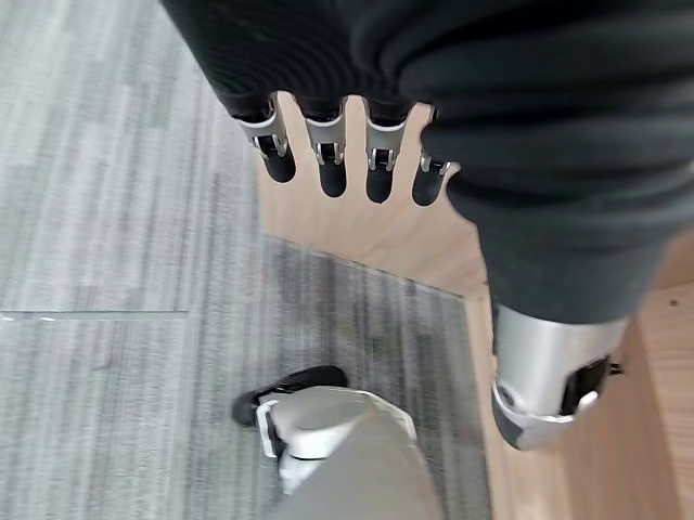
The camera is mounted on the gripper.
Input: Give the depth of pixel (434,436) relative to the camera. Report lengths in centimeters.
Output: 60.6 cm
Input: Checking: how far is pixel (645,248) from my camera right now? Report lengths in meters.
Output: 0.050 m
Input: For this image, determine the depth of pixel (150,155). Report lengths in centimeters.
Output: 63.9 cm
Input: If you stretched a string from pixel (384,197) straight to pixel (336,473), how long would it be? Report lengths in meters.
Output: 0.171 m
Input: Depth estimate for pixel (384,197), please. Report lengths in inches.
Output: 7.5 in
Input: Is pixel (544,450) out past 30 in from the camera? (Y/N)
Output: N
